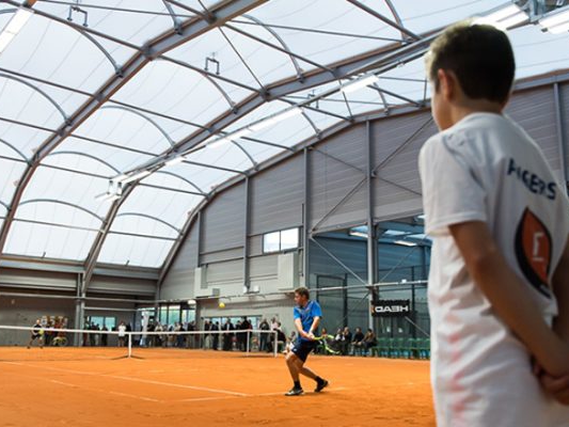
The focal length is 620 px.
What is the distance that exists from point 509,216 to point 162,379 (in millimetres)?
11521

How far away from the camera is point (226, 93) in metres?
25.8

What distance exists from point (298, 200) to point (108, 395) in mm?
23069

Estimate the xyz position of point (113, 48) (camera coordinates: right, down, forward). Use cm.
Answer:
(-603, -582, 2191)

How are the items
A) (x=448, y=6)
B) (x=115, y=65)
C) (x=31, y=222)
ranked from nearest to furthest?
(x=448, y=6)
(x=115, y=65)
(x=31, y=222)

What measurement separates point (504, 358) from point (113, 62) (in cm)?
2298

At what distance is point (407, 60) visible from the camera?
19.3m

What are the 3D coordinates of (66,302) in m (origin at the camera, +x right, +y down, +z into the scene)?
(-13.52, 5.53, 38.54)

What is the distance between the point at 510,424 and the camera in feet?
4.43

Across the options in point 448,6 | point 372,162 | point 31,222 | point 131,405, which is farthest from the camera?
point 31,222

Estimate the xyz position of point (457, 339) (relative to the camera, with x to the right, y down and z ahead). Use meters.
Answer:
(0.40, 0.29, 1.44)

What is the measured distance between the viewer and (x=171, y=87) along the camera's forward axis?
25.1 meters

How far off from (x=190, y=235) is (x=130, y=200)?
4.67 meters

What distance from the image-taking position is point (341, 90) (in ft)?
65.7

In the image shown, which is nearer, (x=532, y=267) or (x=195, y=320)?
(x=532, y=267)

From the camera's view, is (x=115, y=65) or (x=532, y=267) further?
(x=115, y=65)

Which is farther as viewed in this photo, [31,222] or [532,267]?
[31,222]

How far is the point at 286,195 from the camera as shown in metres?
32.3

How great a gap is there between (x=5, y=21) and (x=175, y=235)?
793 inches

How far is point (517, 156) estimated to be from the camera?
1527 millimetres

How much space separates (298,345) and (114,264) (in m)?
31.2

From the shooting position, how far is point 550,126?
22444 millimetres

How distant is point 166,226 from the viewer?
38.2 metres
